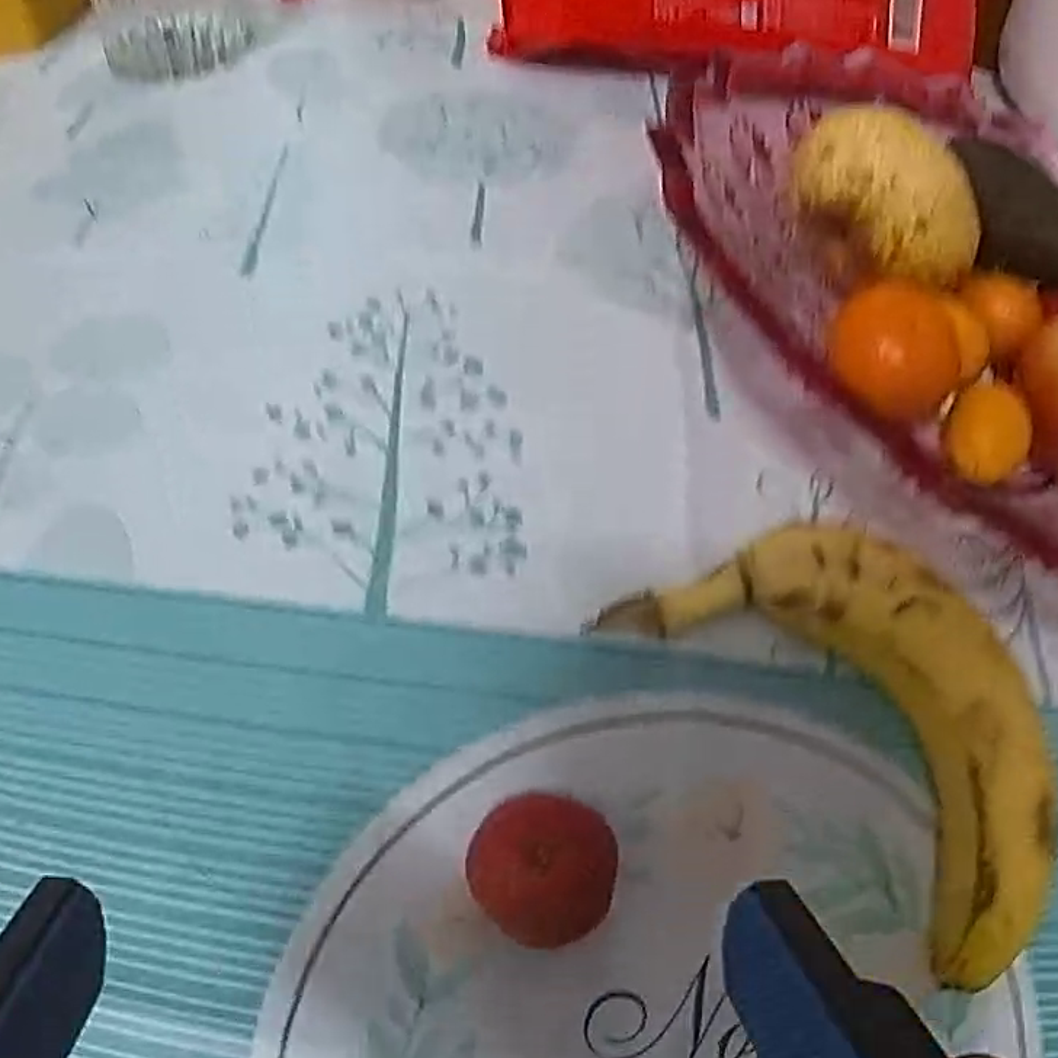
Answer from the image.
Query: Quick one: is the apple seen at (541, 861) under 0.6 inches wide?
Result: No
Query: Please estimate how far the yellow fruit seen at (986, 433) lies from the apple seen at (541, 861). Roughly is fine. Don't use digits.
Result: Eight inches
Query: The apple seen at (541, 861) or the yellow box seen at (0, 0): which one is nearer the camera?
Result: The apple
Query: depth of the yellow fruit seen at (986, 433)
Roughly is fine. Don't use digits.
Result: Nine inches
